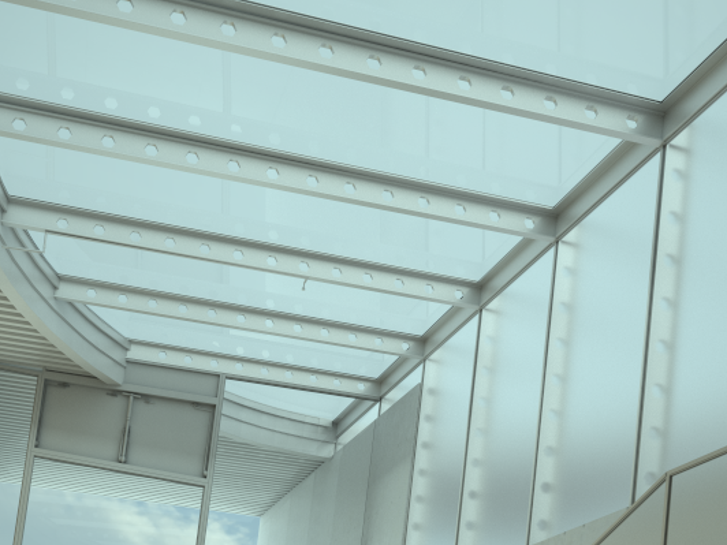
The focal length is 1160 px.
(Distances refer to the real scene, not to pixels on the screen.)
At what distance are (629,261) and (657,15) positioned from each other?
1646mm

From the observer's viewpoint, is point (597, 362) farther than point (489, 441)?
No

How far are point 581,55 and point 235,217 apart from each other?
12.1ft

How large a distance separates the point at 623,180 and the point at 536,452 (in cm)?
208

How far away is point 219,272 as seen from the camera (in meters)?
11.8

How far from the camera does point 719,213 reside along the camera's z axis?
7410 millimetres

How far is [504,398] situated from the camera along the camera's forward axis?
405 inches

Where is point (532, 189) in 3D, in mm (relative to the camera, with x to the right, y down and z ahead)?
(1323, -612, 9711)

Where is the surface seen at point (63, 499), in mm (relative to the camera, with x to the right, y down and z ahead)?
(-3387, 2467, 13113)

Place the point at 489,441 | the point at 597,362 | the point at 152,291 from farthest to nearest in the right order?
the point at 152,291, the point at 489,441, the point at 597,362

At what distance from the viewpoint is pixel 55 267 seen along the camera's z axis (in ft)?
39.5

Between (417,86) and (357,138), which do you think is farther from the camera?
(357,138)

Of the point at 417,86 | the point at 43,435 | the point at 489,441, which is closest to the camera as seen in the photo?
the point at 417,86

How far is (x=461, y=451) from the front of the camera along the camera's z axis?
1109 cm

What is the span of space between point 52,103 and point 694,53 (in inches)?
173

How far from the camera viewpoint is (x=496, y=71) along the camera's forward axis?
8.23 metres

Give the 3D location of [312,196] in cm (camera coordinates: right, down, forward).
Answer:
(-39, -54, 957)

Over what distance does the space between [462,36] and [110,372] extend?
7.02 m

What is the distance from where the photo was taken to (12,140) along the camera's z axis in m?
9.64

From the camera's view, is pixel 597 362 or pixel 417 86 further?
pixel 597 362

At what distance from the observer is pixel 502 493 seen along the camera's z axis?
976cm

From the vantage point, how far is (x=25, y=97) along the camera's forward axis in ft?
29.7

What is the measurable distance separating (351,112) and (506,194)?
1.61m
